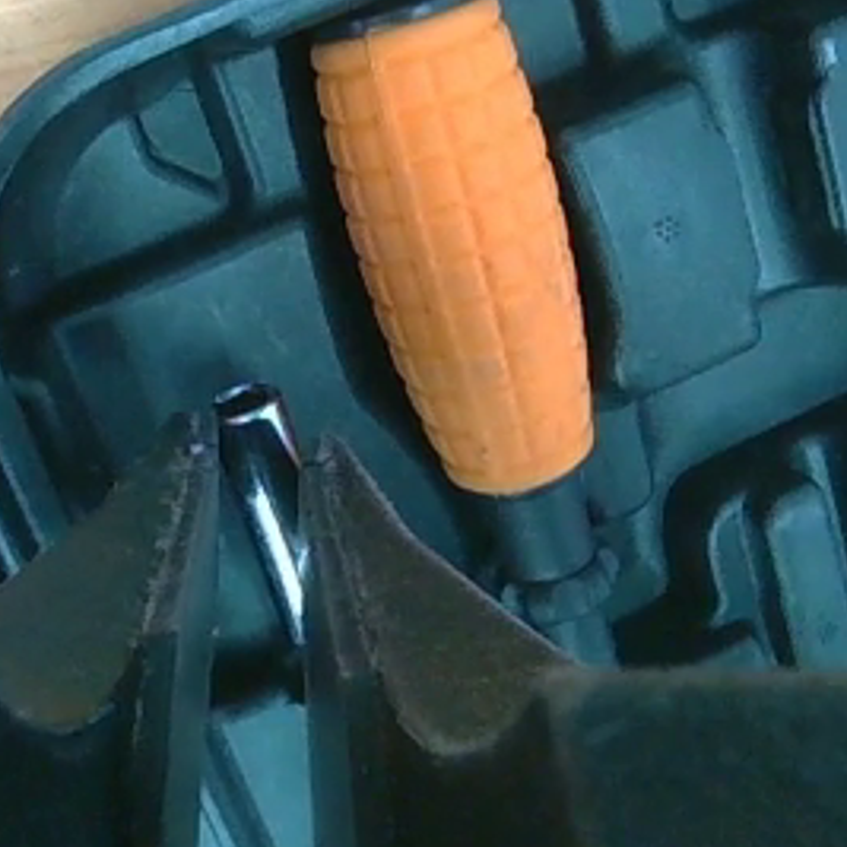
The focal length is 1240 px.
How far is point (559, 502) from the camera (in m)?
0.164
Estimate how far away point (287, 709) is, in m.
0.164
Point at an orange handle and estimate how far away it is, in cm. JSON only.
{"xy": [439, 147], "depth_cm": 14.4}
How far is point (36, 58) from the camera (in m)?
0.162
